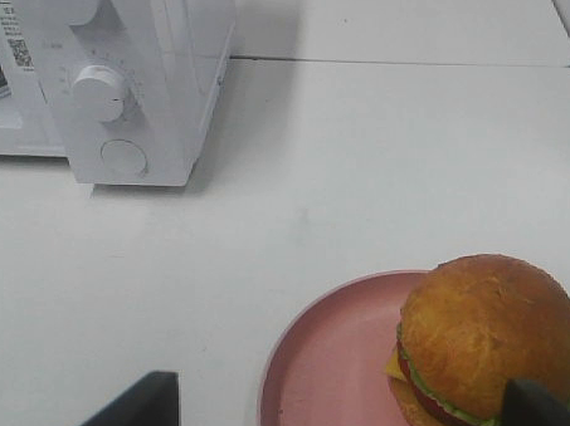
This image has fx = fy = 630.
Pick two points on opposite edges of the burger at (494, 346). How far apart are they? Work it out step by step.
Actual size ≈ 11.7 cm
Edge pixels: (401, 410), (568, 296)
Size in pixels = √((568 − 401)² + (410 − 296)²) = 202 px
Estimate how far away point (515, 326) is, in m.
0.322
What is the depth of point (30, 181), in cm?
54.5
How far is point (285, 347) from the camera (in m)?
0.402
